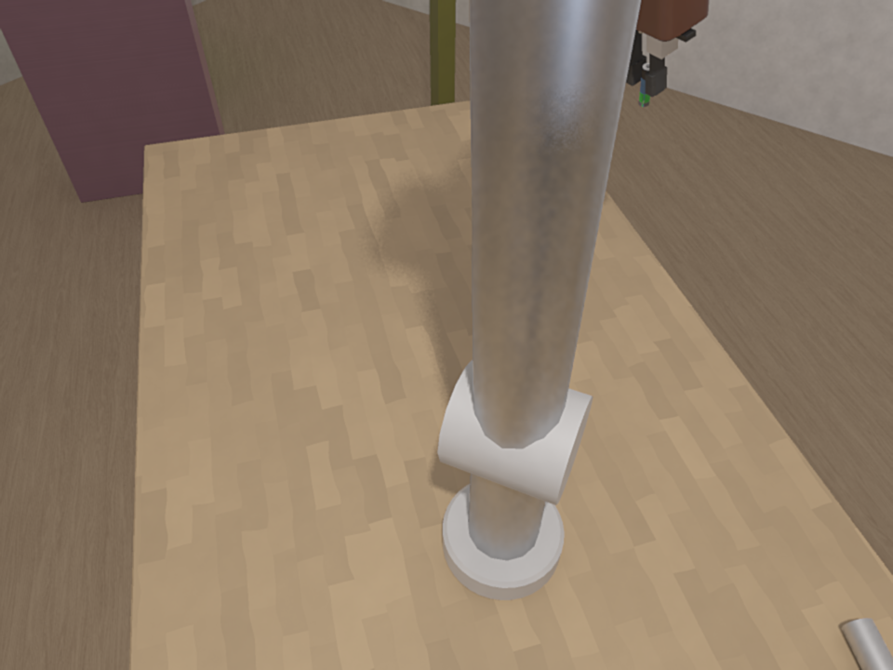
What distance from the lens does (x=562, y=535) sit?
2.147 feet

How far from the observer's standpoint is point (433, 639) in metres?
0.621

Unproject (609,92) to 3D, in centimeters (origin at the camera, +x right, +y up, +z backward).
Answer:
(6.7, 9.9, -28.3)

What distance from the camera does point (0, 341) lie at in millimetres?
1775

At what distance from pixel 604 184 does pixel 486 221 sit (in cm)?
5.9

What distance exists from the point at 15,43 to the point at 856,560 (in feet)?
7.025

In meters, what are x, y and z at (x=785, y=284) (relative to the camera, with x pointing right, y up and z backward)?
(0.946, 0.141, -1.935)

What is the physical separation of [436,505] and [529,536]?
12.8cm

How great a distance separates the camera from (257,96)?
2647mm

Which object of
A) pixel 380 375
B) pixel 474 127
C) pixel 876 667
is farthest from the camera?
pixel 380 375

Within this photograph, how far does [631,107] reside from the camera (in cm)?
260.0

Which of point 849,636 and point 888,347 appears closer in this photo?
point 849,636

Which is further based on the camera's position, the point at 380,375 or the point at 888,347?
the point at 888,347

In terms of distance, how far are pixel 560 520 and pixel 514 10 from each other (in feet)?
1.689

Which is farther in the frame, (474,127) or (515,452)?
(515,452)

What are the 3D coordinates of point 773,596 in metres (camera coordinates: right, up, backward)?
(0.306, -0.245, -0.648)

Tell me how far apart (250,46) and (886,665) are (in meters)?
3.044

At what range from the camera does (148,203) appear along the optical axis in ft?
3.487

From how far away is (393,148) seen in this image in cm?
117.1

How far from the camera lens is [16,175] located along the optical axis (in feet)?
7.488

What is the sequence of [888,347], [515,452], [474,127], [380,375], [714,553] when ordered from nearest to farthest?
[474,127], [515,452], [714,553], [380,375], [888,347]

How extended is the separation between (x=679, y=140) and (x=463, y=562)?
2176mm

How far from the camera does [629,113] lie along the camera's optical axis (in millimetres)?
2572
